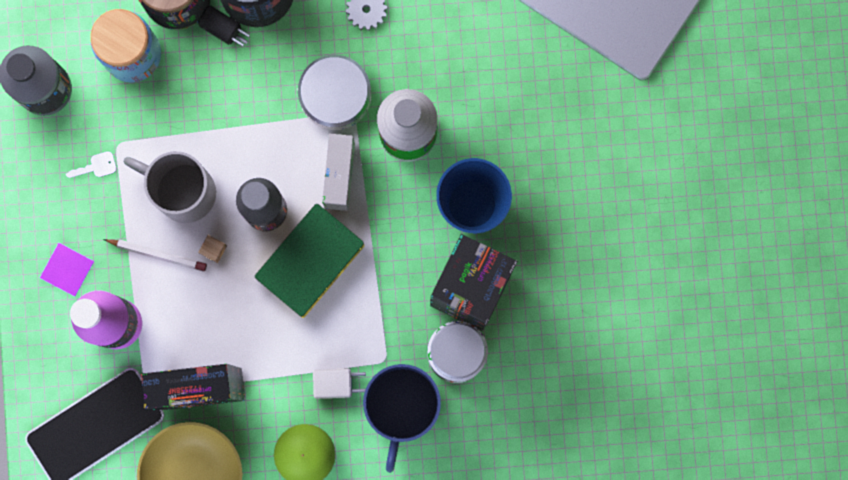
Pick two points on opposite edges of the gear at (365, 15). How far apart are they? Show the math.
Physical size ≈ 4.2 cm
Edges: (349, 15), (385, 15)
Apparent size = 385 - 349 = 36 px
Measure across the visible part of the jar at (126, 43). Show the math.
Physical size ≈ 6.6 cm
Edges: (104, 66), (146, 24)
Apparent size = sqrt((146 - 104)^2 + (66 - 24)^2) = 59 px
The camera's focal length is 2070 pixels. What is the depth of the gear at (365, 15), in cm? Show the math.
Distance from the camera = focal length * physical size / apparent size = 2070 * 4.2 / 36 = 241.5 cm
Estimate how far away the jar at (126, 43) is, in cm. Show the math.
Distance from the camera = focal length * physical size / apparent size = 2070 * 6.6 / 59 = 231.6 cm
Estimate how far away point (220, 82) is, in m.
2.438
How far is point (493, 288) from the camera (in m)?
2.217
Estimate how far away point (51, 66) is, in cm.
232.8
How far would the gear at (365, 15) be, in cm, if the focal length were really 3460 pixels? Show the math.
Distance from the camera = focal length * physical size / apparent size = 3460 * 4.2 / 36 = 403.7 cm
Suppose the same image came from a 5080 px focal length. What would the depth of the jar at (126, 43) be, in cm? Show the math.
Distance from the camera = focal length * physical size / apparent size = 5080 * 6.6 / 59 = 568.3 cm
